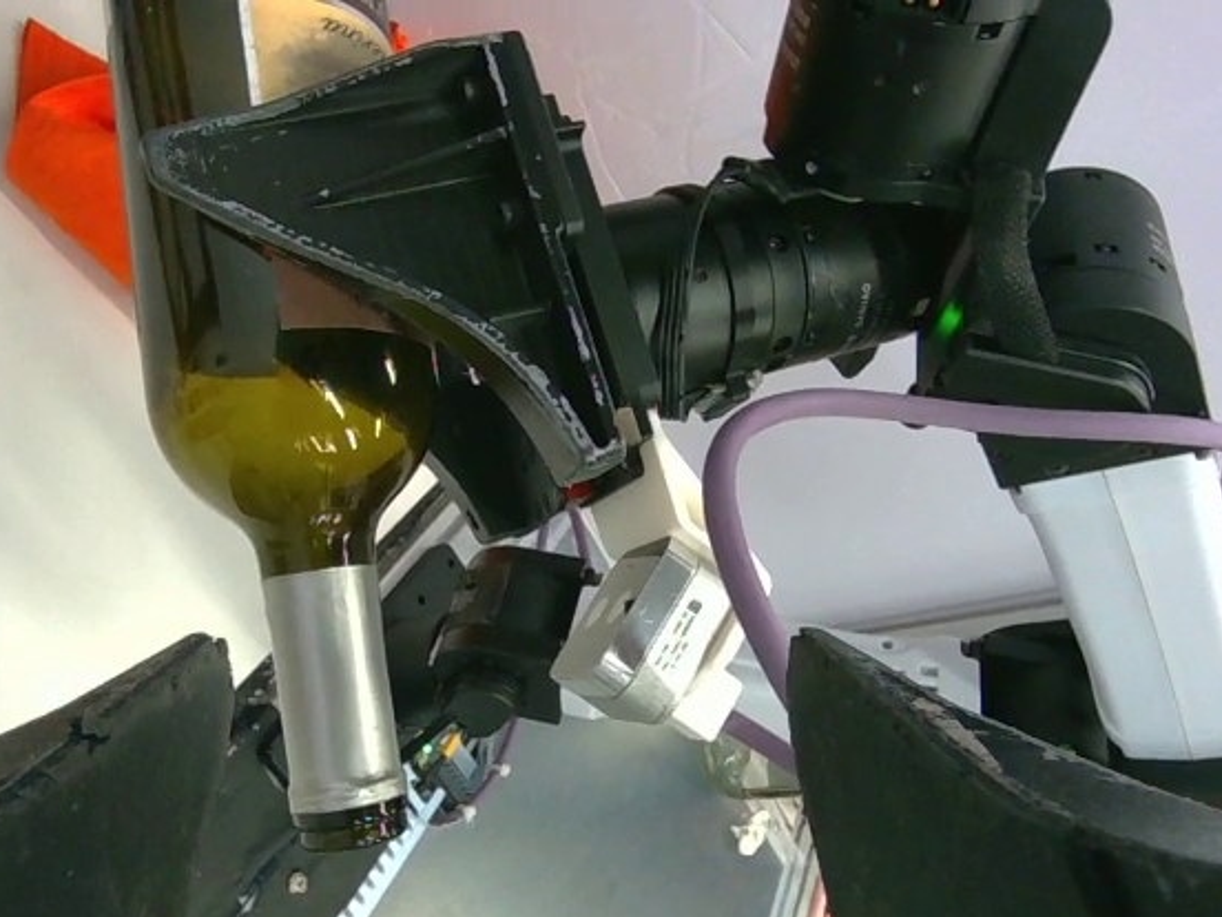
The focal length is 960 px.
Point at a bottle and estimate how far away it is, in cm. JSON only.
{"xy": [291, 386], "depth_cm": 22.2}
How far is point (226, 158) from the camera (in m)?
0.211
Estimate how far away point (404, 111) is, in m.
0.217
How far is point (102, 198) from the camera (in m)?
0.457
